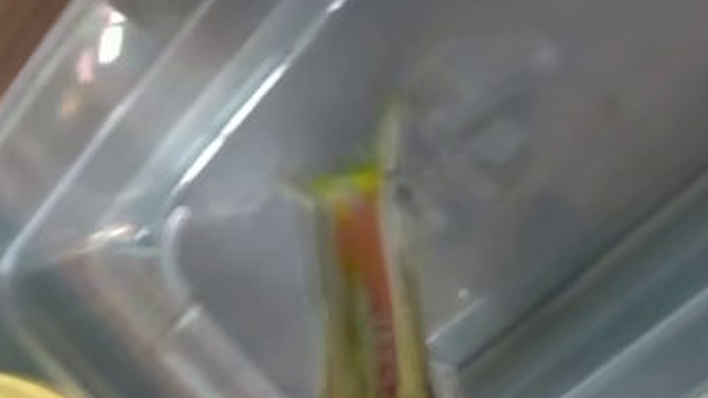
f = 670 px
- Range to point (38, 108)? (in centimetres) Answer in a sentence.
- Relative to the camera, point (38, 108) sits at a depth of 24.6 cm.
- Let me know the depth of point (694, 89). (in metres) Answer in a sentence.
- In camera coordinates, point (694, 89) has a depth of 0.198 m.
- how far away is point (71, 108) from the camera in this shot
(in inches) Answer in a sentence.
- Point (71, 108) is at a depth of 9.6 in.
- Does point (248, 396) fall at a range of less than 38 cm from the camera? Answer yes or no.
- Yes
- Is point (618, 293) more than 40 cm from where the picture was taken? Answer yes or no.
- No
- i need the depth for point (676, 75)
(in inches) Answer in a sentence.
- Point (676, 75) sits 7.8 in from the camera.
